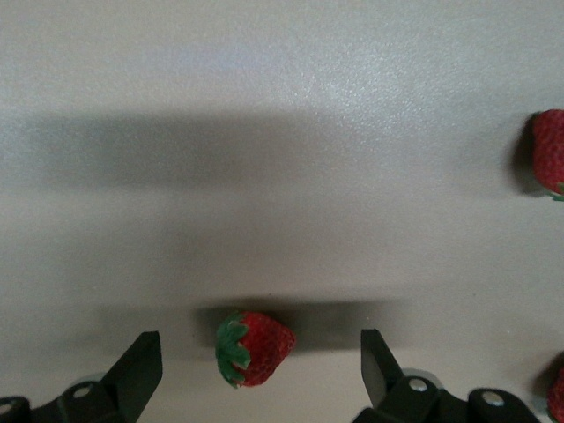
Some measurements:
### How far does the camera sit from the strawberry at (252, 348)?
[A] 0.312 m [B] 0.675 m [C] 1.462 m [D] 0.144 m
D

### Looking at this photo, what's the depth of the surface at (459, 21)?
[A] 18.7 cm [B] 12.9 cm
B

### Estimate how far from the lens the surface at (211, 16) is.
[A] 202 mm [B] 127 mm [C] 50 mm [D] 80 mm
B

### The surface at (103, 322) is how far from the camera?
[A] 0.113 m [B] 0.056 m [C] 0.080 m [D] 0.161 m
D

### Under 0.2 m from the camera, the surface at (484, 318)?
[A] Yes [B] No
A

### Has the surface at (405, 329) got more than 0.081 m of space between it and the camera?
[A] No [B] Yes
B

